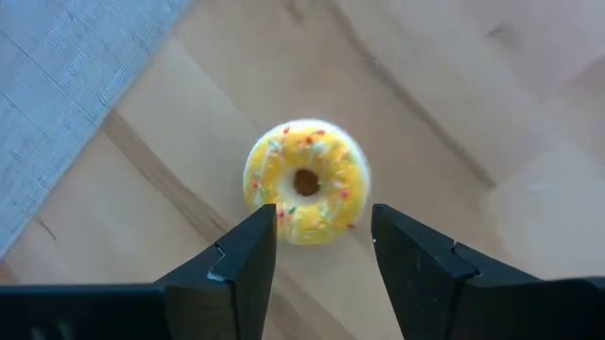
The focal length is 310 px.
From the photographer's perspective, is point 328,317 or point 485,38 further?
point 328,317

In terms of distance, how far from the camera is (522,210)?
124mm

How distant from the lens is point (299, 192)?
0.412ft

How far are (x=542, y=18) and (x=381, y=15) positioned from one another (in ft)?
0.193

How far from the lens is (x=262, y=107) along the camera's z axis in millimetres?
135

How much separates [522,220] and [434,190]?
3.7 centimetres

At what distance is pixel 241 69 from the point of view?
13.4 centimetres

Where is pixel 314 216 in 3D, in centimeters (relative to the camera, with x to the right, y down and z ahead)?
(0.5, 1.8, 12.1)

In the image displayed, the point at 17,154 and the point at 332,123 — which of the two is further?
the point at 17,154

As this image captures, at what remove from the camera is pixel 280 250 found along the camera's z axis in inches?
5.63

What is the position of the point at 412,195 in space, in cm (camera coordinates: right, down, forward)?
(4.7, 1.1, 13.0)

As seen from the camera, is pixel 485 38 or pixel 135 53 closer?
pixel 485 38

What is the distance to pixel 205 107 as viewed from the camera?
138 mm

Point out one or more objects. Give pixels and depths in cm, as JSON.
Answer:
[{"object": "yellow donut", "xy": [306, 181], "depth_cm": 12.5}, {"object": "grey mat", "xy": [66, 85], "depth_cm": 14.7}]

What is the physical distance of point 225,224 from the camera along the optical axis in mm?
145

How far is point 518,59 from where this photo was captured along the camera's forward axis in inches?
4.59

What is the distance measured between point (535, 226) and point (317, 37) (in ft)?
0.387

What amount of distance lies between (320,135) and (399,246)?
5.2 cm
